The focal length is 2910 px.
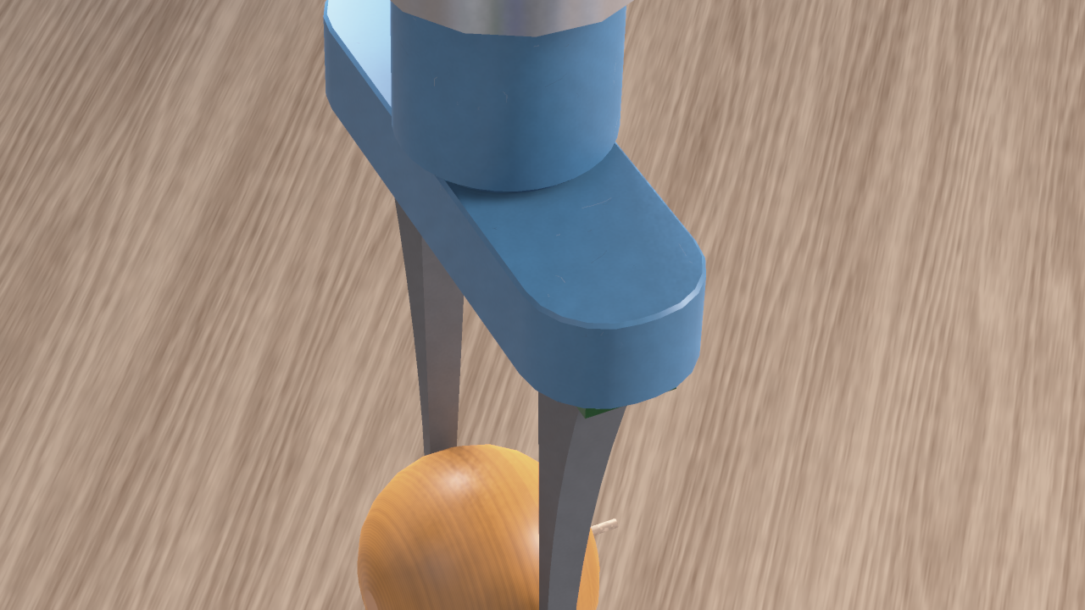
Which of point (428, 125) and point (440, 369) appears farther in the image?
point (440, 369)

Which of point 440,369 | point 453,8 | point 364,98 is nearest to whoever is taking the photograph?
point 453,8

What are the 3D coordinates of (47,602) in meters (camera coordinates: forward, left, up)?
(1.870, 0.318, -0.191)

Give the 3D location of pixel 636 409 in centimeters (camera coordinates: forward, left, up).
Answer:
(201.2, -6.5, -7.2)

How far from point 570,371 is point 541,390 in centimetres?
1.1

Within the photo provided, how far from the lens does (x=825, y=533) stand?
1924 millimetres

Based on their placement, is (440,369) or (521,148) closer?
(521,148)

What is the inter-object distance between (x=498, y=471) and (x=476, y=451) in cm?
1.2

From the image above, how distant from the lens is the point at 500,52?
615 mm

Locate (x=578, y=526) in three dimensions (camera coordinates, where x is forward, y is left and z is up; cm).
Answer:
(69.7, -0.9, -5.3)

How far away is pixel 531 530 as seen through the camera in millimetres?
729

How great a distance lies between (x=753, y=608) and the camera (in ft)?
6.143

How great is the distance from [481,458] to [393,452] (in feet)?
4.066

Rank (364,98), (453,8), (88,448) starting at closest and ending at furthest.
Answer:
(453,8) → (364,98) → (88,448)

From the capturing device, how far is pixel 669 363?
62.7 centimetres

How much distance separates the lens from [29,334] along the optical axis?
2.064m

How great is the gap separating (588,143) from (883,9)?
69.44 inches

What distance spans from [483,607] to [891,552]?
121.5 centimetres

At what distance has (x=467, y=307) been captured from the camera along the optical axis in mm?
2091

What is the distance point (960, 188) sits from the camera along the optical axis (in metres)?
2.198

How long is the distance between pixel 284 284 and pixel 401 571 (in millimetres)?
1389

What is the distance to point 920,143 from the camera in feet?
7.347
